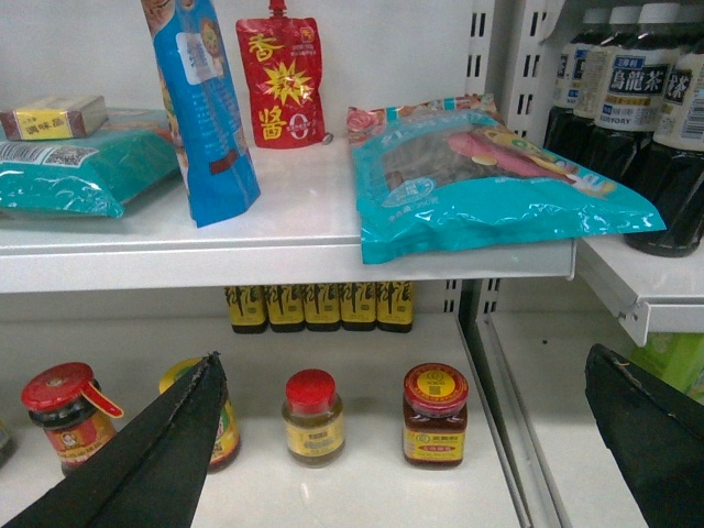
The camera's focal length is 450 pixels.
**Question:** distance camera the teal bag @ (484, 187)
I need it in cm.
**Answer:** 31.6

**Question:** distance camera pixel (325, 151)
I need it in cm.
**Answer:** 55.7

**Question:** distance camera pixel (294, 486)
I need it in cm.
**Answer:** 49.2

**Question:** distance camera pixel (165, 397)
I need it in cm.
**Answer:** 8.2

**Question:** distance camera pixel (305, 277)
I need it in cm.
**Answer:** 33.3

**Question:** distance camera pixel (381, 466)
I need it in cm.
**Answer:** 51.0

